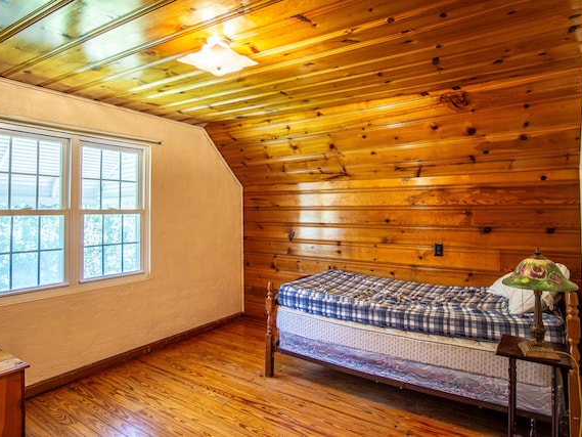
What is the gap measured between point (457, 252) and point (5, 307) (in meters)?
3.71

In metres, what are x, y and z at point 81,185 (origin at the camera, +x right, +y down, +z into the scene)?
(-1.79, -0.28, 3.09)

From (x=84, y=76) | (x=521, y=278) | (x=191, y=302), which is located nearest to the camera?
(x=521, y=278)

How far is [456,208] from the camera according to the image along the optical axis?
10.9ft

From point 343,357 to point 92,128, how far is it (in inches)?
111

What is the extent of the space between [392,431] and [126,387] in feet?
6.71

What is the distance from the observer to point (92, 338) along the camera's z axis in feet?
10.2

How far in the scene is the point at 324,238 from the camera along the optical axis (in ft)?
13.6

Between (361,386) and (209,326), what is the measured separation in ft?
6.75

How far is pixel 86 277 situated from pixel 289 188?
230 cm

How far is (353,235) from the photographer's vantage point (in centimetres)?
396

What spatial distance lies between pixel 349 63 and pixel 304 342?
211 centimetres

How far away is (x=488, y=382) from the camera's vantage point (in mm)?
2194

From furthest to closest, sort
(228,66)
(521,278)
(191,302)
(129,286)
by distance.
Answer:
(191,302)
(129,286)
(228,66)
(521,278)

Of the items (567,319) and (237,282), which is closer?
(567,319)

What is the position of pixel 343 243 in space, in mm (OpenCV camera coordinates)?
(588, 277, 4030)

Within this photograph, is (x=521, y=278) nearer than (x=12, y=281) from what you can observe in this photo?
Yes

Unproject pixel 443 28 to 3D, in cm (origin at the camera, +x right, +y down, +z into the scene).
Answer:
(79, -98, 185)

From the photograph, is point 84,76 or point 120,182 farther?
point 120,182

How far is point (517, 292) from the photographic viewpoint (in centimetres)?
241

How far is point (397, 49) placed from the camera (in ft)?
6.86

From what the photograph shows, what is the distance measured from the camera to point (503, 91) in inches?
99.0

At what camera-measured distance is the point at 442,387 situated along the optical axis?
2338 millimetres
